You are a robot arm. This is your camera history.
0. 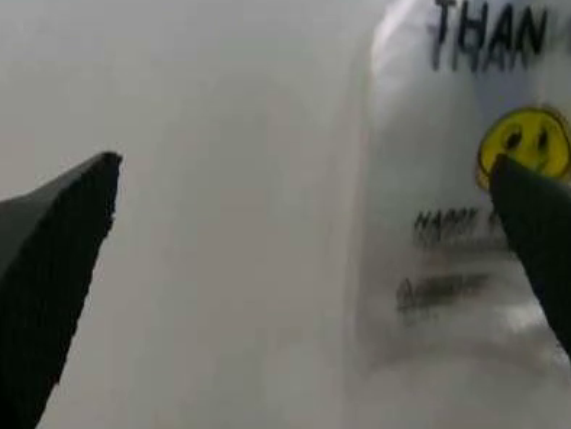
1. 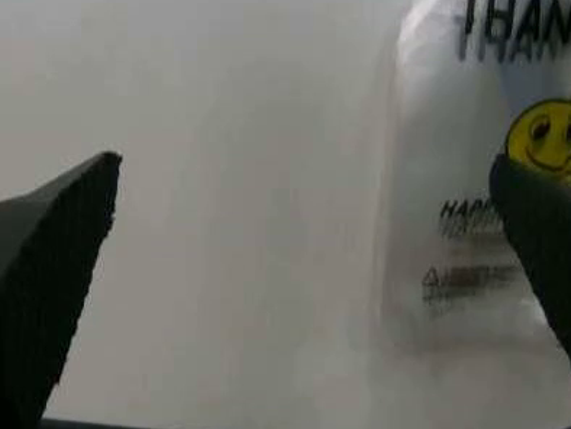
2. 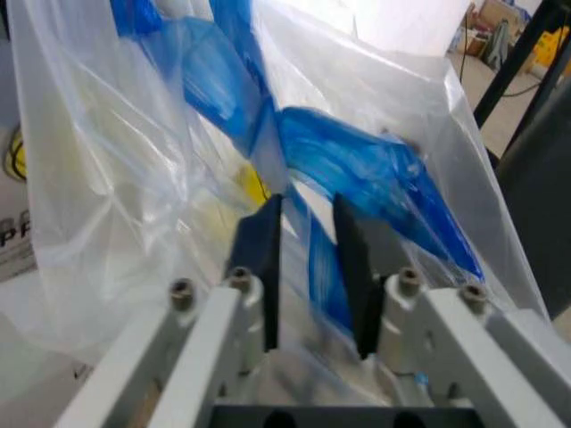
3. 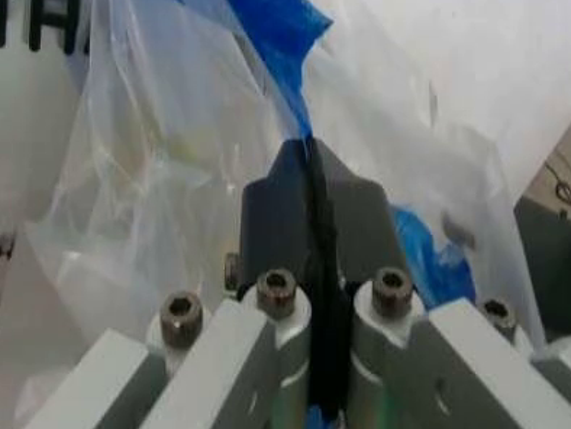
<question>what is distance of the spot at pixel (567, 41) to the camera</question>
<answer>The spot at pixel (567, 41) sits about 48.5 centimeters away.</answer>
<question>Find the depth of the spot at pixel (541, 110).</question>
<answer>The spot at pixel (541, 110) sits about 53.4 centimeters away.</answer>
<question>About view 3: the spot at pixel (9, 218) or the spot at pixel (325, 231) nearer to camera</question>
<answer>The spot at pixel (325, 231) is closest.</answer>
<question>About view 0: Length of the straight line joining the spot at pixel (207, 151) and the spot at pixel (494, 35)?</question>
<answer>I get 27.0 centimeters.</answer>
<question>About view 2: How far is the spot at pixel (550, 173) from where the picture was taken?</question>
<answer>I'd estimate 47.2 centimeters.</answer>
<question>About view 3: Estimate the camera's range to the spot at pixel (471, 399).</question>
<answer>7.0 centimeters or so.</answer>
